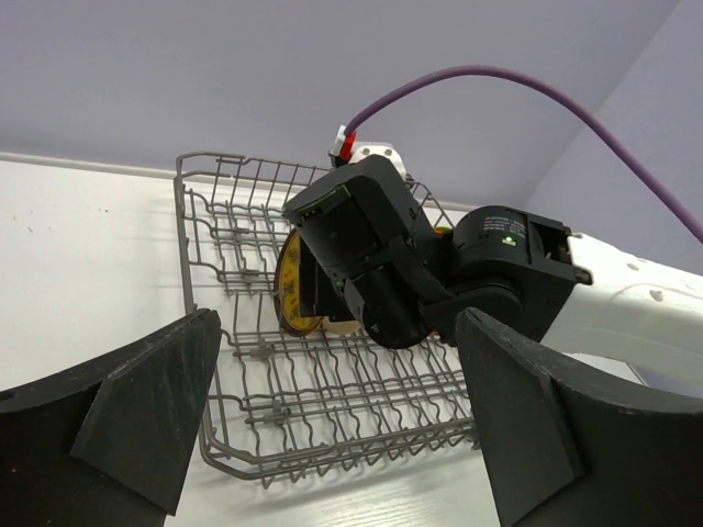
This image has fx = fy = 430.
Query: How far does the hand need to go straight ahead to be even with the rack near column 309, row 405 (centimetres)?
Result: approx. 10.5 centimetres
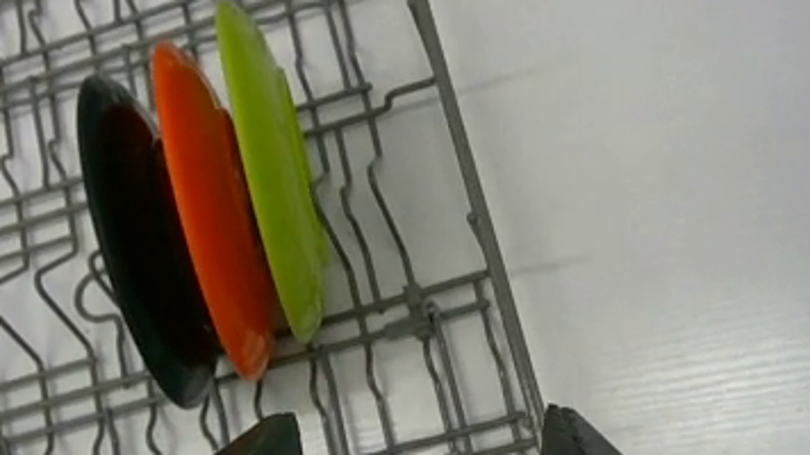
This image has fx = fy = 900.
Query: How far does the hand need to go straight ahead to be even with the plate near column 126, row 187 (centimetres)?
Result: approx. 19.1 centimetres
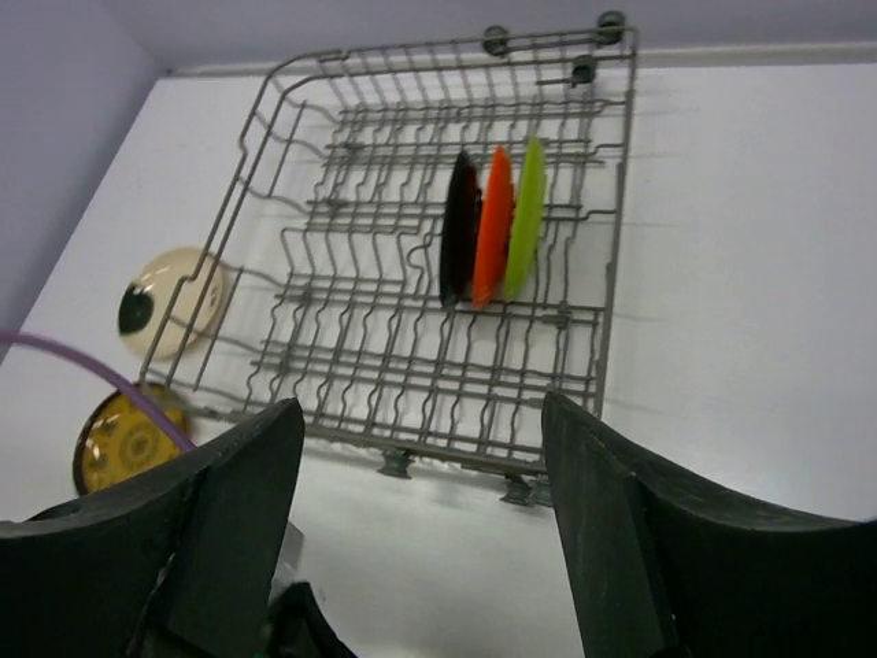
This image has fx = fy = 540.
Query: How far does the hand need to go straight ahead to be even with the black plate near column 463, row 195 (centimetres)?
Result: approx. 29.7 centimetres
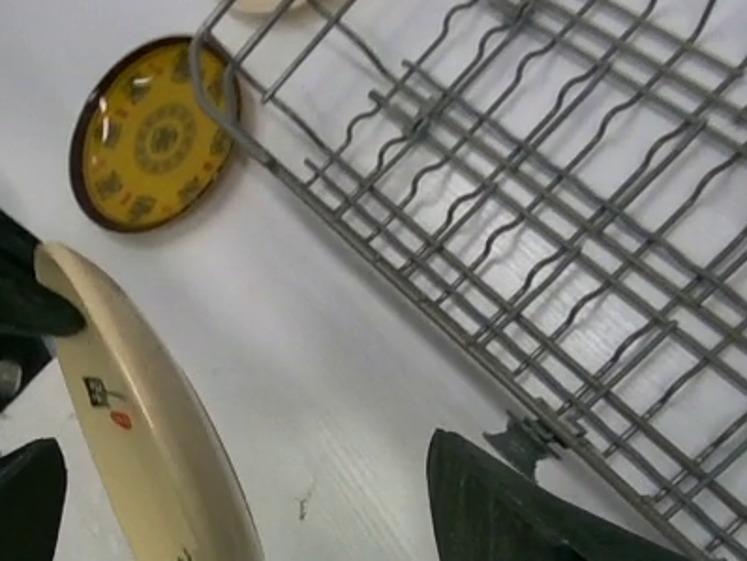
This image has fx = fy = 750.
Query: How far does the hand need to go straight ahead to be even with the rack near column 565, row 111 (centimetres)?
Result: approx. 26.7 centimetres
